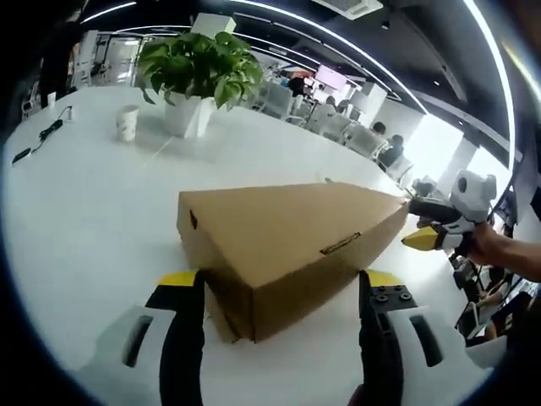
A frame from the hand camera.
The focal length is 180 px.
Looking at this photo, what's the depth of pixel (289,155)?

60.0 centimetres

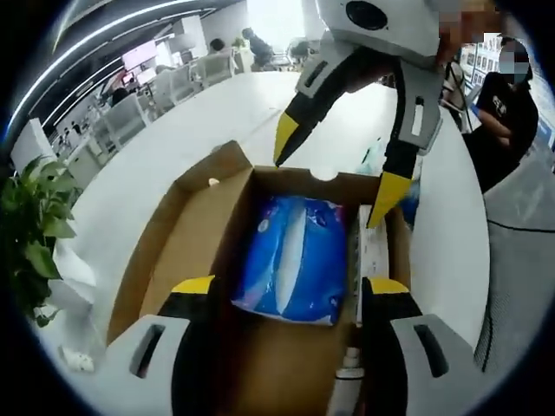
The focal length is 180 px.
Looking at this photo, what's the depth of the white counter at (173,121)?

55.7 centimetres

